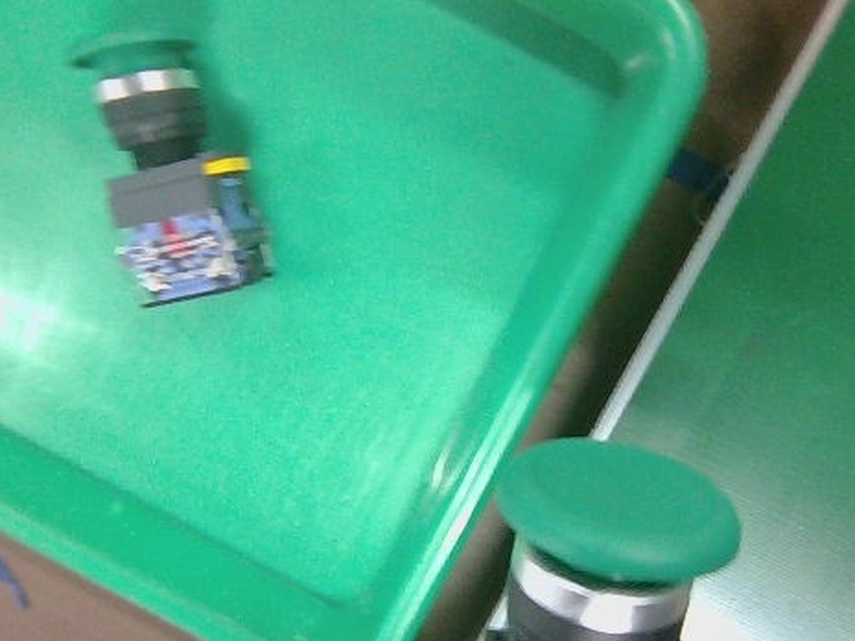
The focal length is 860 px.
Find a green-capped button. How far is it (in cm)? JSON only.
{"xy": [618, 511], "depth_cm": 14.0}
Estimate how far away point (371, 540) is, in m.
0.301
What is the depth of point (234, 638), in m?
0.289
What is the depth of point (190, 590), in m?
0.293
